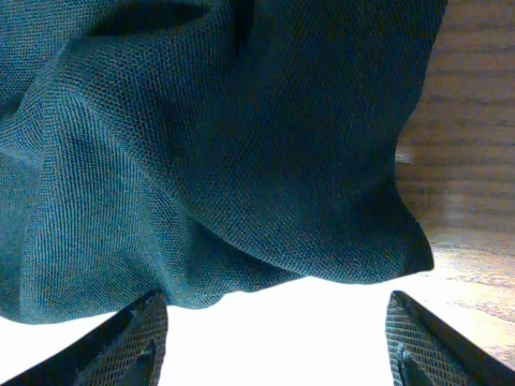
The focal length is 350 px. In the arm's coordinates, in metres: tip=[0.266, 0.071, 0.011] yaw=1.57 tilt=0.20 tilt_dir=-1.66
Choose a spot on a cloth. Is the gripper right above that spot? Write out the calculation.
Cloth: at (167, 132)
Where the gripper would land: (290, 265)
Gap right in the image: about -0.027 m
Gap up in the image: about 0.050 m
Image right, in the arm's axes = (cos(yaw), sin(yaw)) = (cos(1.57), sin(1.57)) = (0.001, 1.000)
Image up, in the arm's axes = (-sin(yaw), cos(yaw)) = (-1.000, 0.001)
Move = gap right * image right + gap up * image up = -0.027 * (0.001, 1.000) + 0.050 * (-1.000, 0.001) = (-0.050, -0.027) m
Goal = tip + move = (0.266, 0.071) + (-0.050, -0.027) = (0.216, 0.044) m
Distance to move = sqrt((-0.050)^2 + (-0.027)^2) = 0.057 m
Lined up (within 0.02 m)? 0.057 >= 0.02, so no
